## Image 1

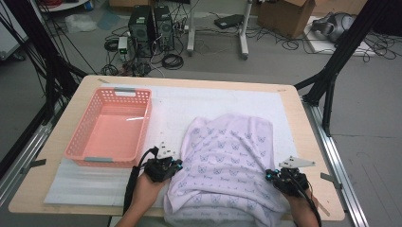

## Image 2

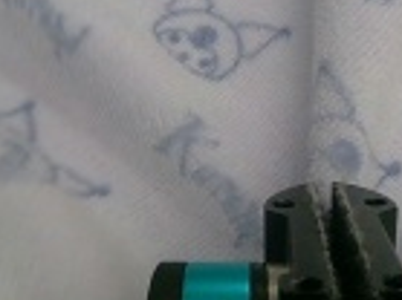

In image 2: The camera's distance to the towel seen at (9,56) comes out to 135 millimeters.
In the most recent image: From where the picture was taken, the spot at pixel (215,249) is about 103 millimeters away.
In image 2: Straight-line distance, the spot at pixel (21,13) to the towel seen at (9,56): 10 millimeters.
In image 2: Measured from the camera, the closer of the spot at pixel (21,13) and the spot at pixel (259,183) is the spot at pixel (259,183).
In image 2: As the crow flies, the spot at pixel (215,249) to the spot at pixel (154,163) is 20 millimeters.
